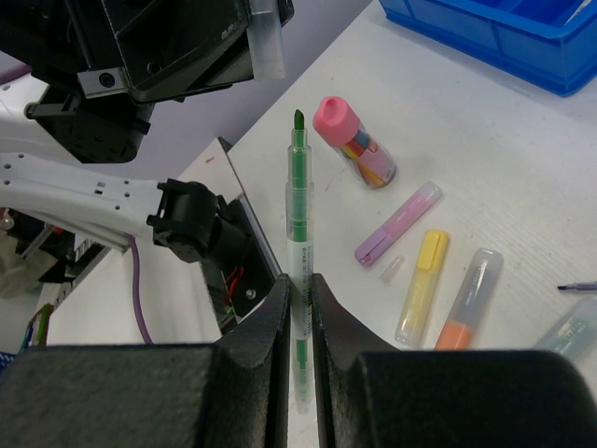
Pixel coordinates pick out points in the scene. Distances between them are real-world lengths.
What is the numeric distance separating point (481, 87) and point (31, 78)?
0.441 m

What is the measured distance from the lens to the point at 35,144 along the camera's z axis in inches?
11.89

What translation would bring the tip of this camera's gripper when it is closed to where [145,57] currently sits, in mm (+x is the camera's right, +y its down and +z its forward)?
(-65, -89, 0)

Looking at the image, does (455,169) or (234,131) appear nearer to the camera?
(455,169)

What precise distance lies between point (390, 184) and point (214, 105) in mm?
407

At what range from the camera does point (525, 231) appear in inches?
12.97

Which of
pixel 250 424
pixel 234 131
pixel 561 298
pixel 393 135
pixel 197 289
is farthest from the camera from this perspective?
pixel 234 131

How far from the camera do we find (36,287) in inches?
100.40

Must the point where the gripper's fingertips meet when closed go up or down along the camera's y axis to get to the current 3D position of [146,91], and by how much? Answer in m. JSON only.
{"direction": "up", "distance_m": 0.076}

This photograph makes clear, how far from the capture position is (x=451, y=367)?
3.2 cm

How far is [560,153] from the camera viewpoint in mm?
339

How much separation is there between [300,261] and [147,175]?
0.681m

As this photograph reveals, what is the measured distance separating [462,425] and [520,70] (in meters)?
0.454

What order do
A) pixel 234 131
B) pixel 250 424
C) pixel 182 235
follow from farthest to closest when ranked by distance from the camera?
1. pixel 234 131
2. pixel 182 235
3. pixel 250 424

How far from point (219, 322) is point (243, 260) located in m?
0.093

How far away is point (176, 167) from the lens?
739 millimetres

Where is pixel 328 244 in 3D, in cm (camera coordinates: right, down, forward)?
(2.9, 1.8, 46.1)

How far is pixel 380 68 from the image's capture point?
21.26 inches

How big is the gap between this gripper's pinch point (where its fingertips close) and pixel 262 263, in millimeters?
356

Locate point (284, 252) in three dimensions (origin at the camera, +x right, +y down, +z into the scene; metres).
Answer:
(-0.030, 0.031, 0.503)

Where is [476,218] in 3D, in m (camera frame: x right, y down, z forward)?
(0.169, -0.011, 0.362)

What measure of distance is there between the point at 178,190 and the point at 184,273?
21.7 centimetres

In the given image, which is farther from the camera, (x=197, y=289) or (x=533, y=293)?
(x=197, y=289)

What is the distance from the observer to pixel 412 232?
0.398m

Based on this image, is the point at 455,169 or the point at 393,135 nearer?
the point at 455,169

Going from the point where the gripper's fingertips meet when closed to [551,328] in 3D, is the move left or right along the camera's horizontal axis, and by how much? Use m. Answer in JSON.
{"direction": "right", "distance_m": 0.193}

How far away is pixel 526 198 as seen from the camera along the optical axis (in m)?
0.341
